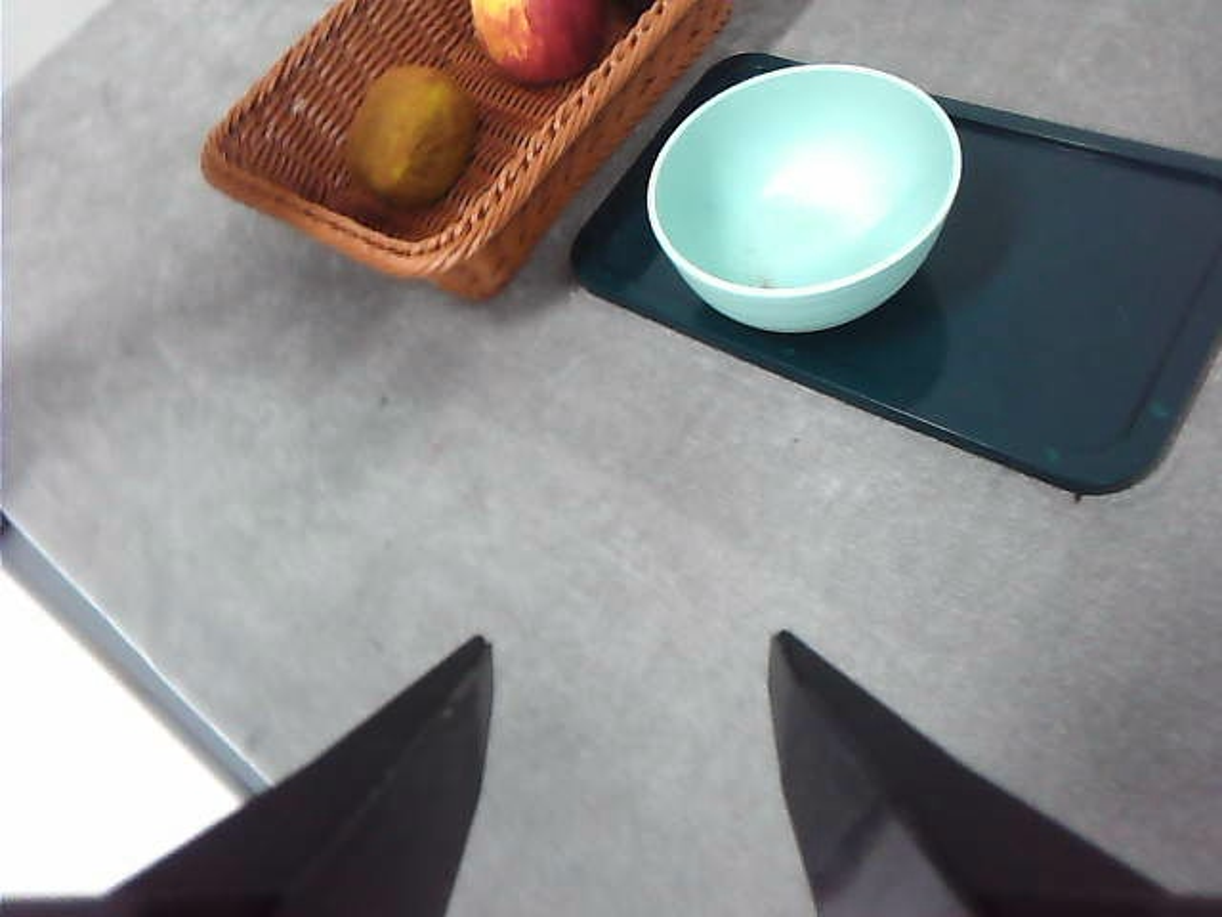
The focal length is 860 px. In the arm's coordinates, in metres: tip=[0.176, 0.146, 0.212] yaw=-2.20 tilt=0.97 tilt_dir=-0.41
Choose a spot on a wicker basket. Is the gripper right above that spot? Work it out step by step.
Wicker basket: pixel (459, 230)
Going straight down, the gripper lands at: (801, 855)
Gap right in the picture: about -0.110 m
Gap up in the picture: about 0.235 m
Picture right, in the arm's axes = (cos(yaw), sin(yaw)) = (cos(-2.20), sin(-2.20)) = (-0.589, -0.808)
Picture up, in the arm's axes = (-sin(yaw), cos(yaw)) = (0.808, -0.589)
Move = gap right * picture right + gap up * picture up = -0.110 * (-0.589, -0.808) + 0.235 * (0.808, -0.589) = (0.255, -0.050) m
Target = tip + move = (0.176, 0.146) + (0.255, -0.050) = (0.431, 0.096) m
Distance to move = sqrt(0.255^2 + (-0.050)^2) = 0.260 m
Lined up (within 0.02 m)? 0.260 >= 0.02, so no
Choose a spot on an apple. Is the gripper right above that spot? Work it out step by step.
Apple: pixel (541, 29)
Going straight down, the gripper lands at: (801, 855)
Gap right in the picture: about -0.083 m
Gap up in the picture: about 0.370 m
Picture right, in the arm's axes = (cos(yaw), sin(yaw)) = (cos(-2.20), sin(-2.20)) = (-0.589, -0.808)
Picture up, in the arm's axes = (-sin(yaw), cos(yaw)) = (0.808, -0.589)
Move = gap right * picture right + gap up * picture up = -0.083 * (-0.589, -0.808) + 0.370 * (0.808, -0.589) = (0.348, -0.151) m
Target = tip + move = (0.176, 0.146) + (0.348, -0.151) = (0.524, -0.005) m
Distance to move = sqrt(0.348^2 + (-0.151)^2) = 0.379 m
Lined up (within 0.02 m)? 0.379 >= 0.02, so no
